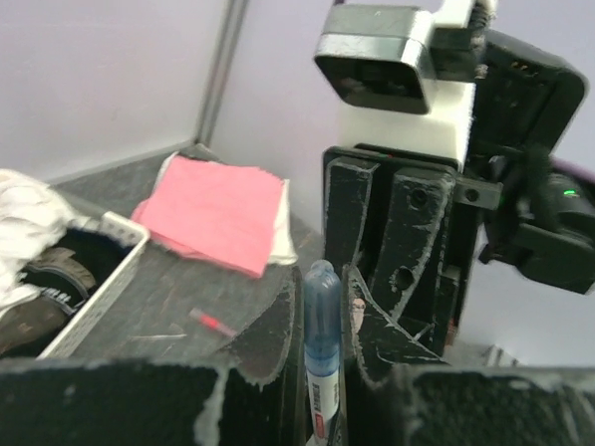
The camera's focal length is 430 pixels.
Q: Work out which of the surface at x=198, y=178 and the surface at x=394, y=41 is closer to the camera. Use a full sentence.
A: Between the surface at x=198, y=178 and the surface at x=394, y=41, the one closer to the camera is the surface at x=394, y=41.
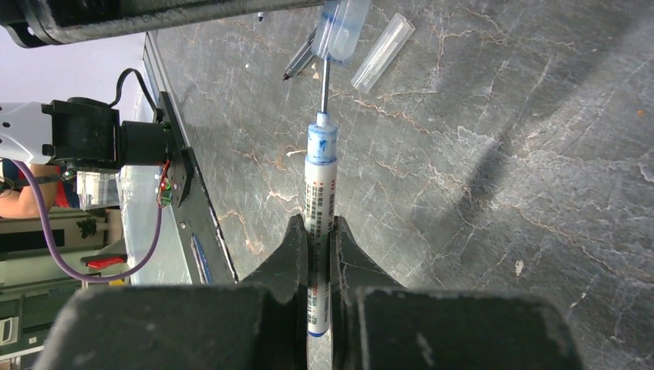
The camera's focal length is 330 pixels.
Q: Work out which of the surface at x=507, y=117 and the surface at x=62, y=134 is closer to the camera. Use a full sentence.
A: Between the surface at x=507, y=117 and the surface at x=62, y=134, the one closer to the camera is the surface at x=507, y=117.
